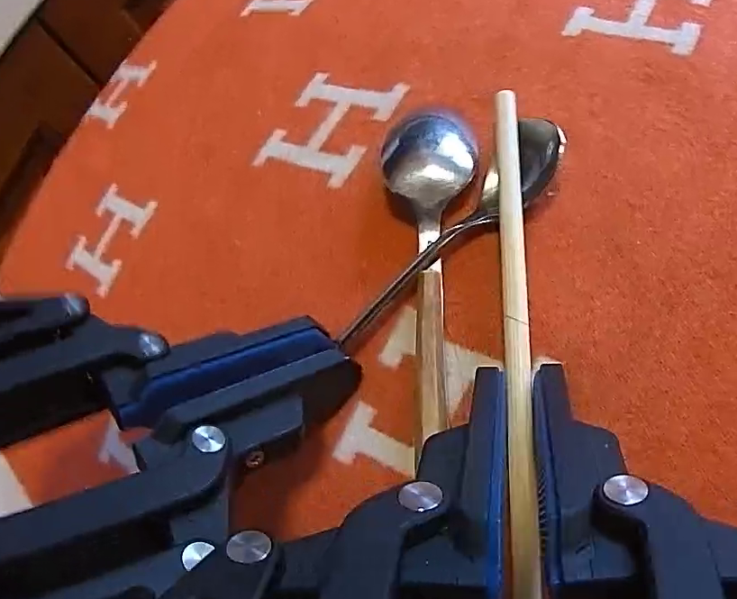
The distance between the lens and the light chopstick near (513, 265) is 0.130 meters.
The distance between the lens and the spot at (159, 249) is 0.212 meters.
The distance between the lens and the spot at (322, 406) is 0.144 meters.
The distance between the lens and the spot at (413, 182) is 0.154 meters.
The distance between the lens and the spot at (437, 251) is 0.152 meters.
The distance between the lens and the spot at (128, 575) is 0.080 meters.
